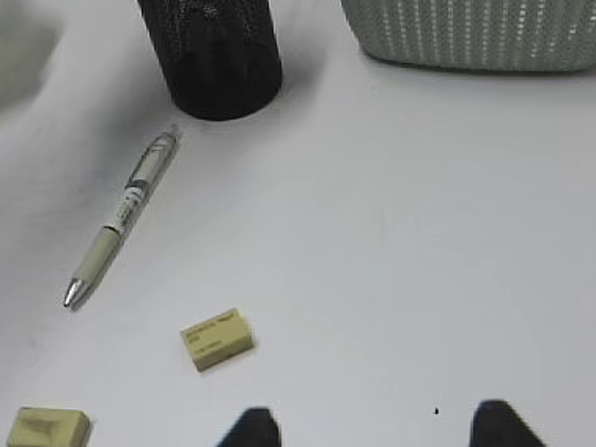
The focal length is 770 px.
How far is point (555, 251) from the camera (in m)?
0.413
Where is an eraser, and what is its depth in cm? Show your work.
Location: (216, 340)
Edges: (188, 353), (249, 324)
Span in the image = √((249 - 188)² + (353 - 324)²) = 68 px
Real span ≈ 3.3 cm
Distance from the camera = focal length · real span / span in the image = 770 · 3.3 / 68 = 37.4 cm
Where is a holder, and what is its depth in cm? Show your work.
Location: (200, 38)
Edges: (153, 43), (271, 18)
Span in the image = √((271 - 153)² + (43 - 18)²) = 121 px
Real span ≈ 7.2 cm
Distance from the camera = focal length · real span / span in the image = 770 · 7.2 / 121 = 45.8 cm
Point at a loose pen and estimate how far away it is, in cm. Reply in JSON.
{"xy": [121, 217], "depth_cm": 43.9}
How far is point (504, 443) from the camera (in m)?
0.103
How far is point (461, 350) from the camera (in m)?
0.382
